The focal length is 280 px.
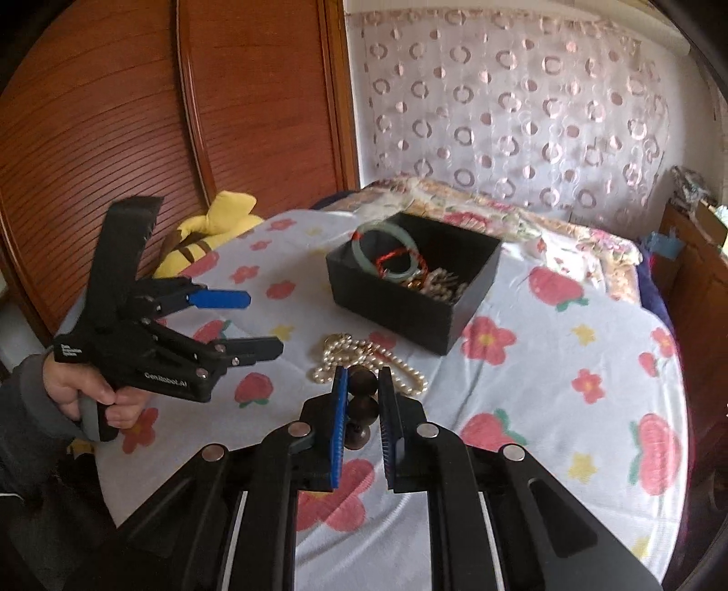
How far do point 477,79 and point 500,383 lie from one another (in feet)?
6.732

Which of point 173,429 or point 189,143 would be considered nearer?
point 173,429

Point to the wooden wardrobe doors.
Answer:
(136, 113)

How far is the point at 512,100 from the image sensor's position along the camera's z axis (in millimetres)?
1275

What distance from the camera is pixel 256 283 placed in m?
0.334

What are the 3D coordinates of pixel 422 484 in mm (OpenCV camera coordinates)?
(17, 49, 65)

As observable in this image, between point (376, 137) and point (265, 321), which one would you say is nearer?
point (265, 321)

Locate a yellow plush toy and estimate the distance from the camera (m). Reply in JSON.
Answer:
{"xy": [214, 227], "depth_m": 0.668}

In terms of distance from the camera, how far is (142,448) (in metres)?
0.162

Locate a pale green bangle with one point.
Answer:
(384,250)

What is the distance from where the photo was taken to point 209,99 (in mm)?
621

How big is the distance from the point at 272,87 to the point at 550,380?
1206mm

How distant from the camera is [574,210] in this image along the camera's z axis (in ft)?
4.826

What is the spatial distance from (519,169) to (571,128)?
20.69 inches

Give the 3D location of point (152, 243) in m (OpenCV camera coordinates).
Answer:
(-0.672, -0.202, 0.692)

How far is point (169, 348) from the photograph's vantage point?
0.147 m

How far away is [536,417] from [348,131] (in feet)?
7.793

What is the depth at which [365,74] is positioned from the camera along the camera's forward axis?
1.663m

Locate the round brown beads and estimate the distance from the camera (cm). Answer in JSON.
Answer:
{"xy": [362, 395], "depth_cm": 11.5}

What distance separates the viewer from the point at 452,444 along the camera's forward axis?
7.0 centimetres

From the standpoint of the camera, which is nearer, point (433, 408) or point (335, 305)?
point (433, 408)
